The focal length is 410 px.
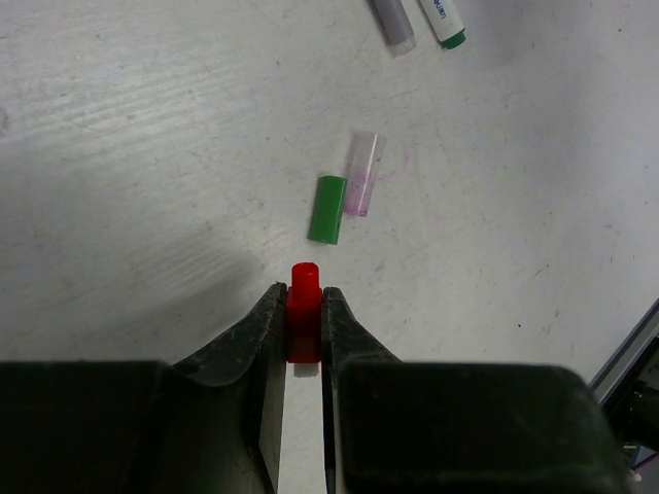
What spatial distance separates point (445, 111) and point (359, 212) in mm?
86

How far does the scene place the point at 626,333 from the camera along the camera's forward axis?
41.7 cm

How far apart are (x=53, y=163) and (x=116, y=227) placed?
0.091ft

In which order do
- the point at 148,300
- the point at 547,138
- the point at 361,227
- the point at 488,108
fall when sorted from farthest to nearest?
the point at 547,138 → the point at 488,108 → the point at 361,227 → the point at 148,300

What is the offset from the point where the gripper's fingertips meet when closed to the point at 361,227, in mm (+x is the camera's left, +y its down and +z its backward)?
(-25, -28, -53)

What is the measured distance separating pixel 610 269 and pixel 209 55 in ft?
1.31

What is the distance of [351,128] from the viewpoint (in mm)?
191

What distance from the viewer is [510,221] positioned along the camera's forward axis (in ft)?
0.90

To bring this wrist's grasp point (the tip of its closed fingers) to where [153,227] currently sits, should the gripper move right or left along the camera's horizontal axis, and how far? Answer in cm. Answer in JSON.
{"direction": "left", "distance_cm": 5.6}

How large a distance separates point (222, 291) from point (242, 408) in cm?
10.7

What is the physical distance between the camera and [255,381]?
7.5 cm

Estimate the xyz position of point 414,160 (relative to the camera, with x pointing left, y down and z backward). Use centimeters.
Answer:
(-5.0, -4.9, -21.7)

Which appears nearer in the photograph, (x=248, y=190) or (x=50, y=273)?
(x=50, y=273)

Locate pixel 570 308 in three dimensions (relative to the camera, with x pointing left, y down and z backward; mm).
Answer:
(-214, 49, -345)

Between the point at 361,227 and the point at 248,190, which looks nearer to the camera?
the point at 248,190

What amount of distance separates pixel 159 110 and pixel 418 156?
0.13 metres

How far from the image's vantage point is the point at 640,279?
1.401ft

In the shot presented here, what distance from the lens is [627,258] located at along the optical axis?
0.40m

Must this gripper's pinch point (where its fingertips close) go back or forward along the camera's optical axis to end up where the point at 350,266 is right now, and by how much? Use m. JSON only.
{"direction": "forward", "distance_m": 0.053}

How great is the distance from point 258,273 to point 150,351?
5.2cm

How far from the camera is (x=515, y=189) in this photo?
0.895 ft

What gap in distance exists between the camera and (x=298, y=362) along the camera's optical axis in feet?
0.44

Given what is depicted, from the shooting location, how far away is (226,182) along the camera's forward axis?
6.32 inches

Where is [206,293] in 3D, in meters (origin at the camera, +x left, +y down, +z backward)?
(0.046, 0.017, -0.162)

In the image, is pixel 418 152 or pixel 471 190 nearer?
pixel 418 152

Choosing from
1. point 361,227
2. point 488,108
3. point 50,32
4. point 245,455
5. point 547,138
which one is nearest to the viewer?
point 245,455

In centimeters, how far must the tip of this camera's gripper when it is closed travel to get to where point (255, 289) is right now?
3.4
